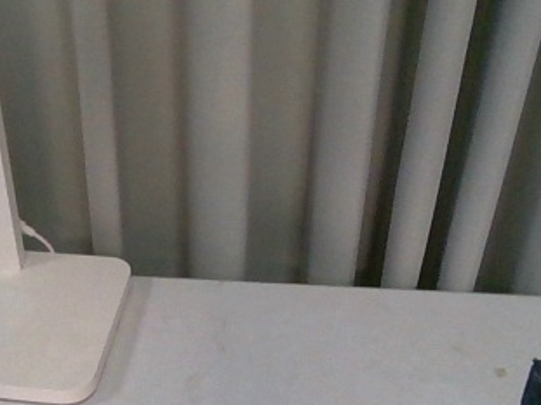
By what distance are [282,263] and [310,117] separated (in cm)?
14.0

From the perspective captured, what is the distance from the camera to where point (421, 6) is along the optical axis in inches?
20.34

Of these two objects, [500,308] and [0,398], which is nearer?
[0,398]

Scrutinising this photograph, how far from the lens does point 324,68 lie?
0.54 metres

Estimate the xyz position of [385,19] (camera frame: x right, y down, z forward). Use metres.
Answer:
(0.078, -0.126, 0.499)

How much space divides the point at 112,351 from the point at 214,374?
7.4cm

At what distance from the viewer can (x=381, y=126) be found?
562 millimetres

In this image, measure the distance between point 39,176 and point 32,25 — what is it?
0.434 ft

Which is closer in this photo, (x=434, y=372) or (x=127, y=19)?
(x=434, y=372)

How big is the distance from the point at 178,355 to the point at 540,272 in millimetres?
298

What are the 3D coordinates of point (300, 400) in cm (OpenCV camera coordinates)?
(1.8, 12.7, 44.8)

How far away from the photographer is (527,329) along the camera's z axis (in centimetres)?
53.7

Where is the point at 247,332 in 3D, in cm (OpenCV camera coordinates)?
(-1.7, 9.5, 50.4)

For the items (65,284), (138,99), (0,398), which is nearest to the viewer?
(0,398)

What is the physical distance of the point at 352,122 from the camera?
1.763 feet

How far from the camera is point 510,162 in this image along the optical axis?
0.56 m

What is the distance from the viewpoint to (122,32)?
528 millimetres

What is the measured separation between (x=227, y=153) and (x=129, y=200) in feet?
0.34

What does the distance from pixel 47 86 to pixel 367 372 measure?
1.085 ft

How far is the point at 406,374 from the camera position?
481 millimetres

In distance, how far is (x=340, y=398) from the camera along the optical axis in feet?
1.49

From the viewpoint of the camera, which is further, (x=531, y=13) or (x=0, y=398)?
(x=531, y=13)

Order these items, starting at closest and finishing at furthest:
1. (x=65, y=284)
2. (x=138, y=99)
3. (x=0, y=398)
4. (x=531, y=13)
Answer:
(x=0, y=398) < (x=531, y=13) < (x=65, y=284) < (x=138, y=99)
